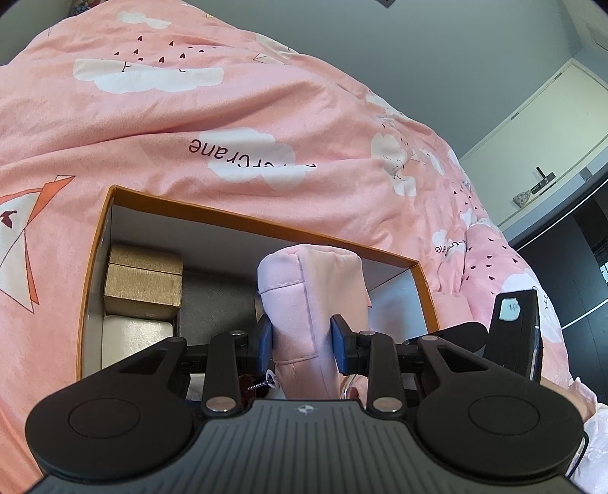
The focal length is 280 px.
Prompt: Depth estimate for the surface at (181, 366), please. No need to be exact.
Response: 0.08 m

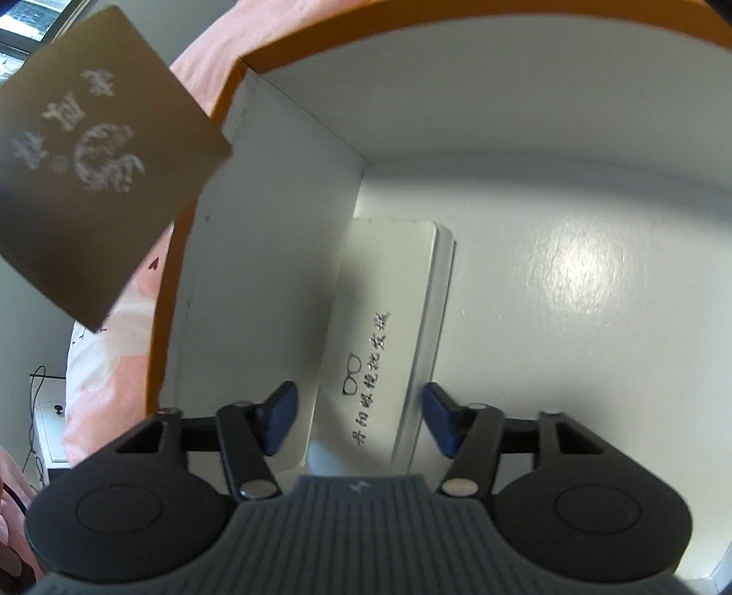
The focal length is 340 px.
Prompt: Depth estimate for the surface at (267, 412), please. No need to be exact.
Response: 0.10 m

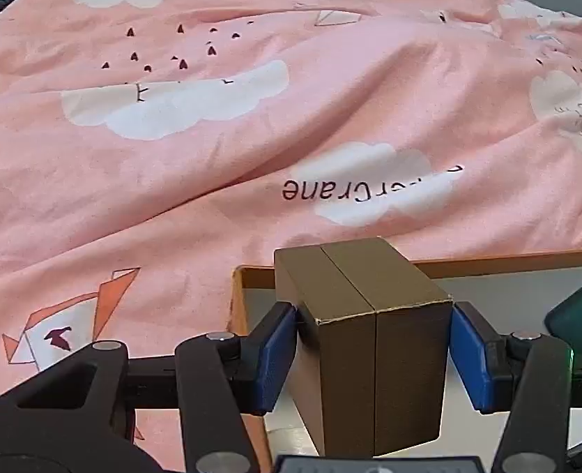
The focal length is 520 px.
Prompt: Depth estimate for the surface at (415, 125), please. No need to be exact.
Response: 0.48 m

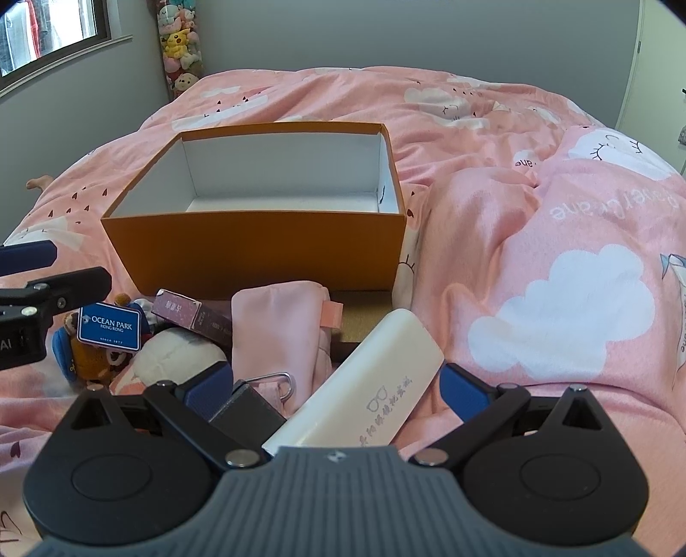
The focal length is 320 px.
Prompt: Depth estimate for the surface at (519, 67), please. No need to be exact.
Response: 1.46 m

